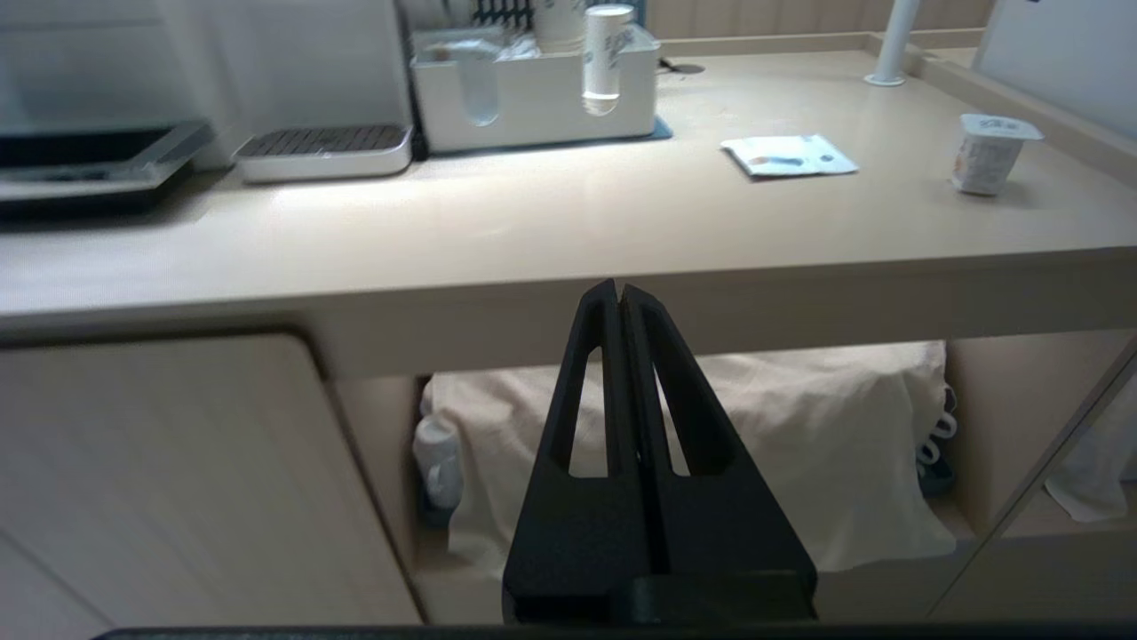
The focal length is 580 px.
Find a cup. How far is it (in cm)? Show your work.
Location: (987, 153)
Edge pixels: (991, 196), (1004, 116)
Size in the image = sqrt((1004 - 991)**2 + (196 - 116)**2) = 81 px
Actual size ~ 7.7 cm
Depth = focal length * actual size / size in the image = 580 * 7.7 / 81 = 55.1 cm
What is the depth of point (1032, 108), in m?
0.706
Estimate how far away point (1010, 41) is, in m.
0.776
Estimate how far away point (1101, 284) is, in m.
0.529
